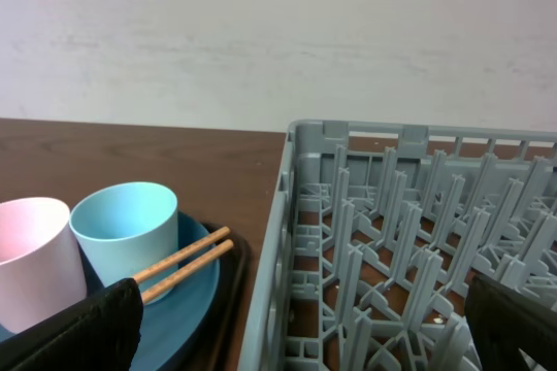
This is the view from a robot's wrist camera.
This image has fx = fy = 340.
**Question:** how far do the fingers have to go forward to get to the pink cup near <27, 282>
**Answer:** 4.0 inches.

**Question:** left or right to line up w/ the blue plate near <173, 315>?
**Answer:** Left.

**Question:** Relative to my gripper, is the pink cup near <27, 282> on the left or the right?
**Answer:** Left.

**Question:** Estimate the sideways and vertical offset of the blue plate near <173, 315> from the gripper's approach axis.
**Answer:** Left: 4.0 inches and down: 5.5 inches.

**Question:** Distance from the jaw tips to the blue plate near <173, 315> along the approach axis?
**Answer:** 5.2 inches.

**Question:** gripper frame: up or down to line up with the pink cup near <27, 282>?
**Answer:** Down.

